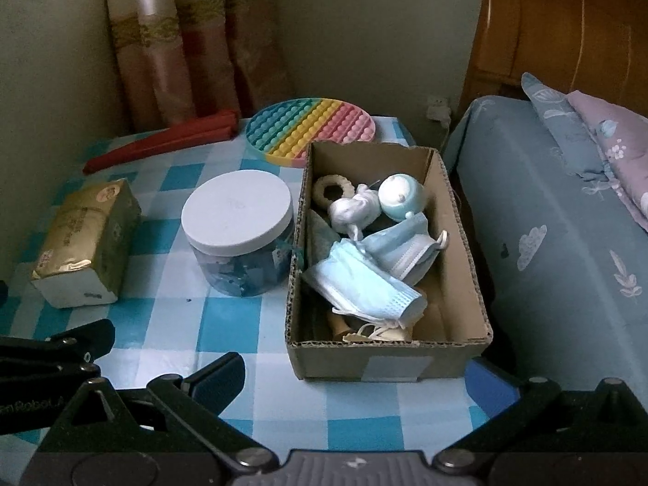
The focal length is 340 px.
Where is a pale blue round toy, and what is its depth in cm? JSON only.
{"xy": [400, 195], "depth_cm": 30.2}
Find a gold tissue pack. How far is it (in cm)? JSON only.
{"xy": [85, 243], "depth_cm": 24.3}
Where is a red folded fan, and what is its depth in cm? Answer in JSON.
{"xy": [161, 145], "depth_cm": 42.3}
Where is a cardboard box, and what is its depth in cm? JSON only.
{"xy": [454, 248], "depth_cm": 27.3}
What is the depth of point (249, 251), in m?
0.251
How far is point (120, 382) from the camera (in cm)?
23.1
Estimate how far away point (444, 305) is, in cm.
28.6
